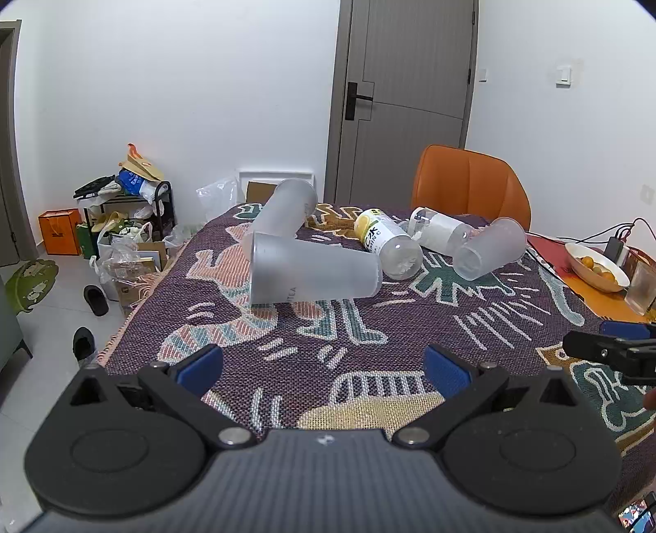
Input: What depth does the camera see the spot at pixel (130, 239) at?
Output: 1.24 metres
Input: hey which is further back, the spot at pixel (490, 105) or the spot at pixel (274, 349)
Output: the spot at pixel (490, 105)
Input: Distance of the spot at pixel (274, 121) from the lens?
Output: 1.61 metres
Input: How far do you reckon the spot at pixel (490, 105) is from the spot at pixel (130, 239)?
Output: 2.04 metres
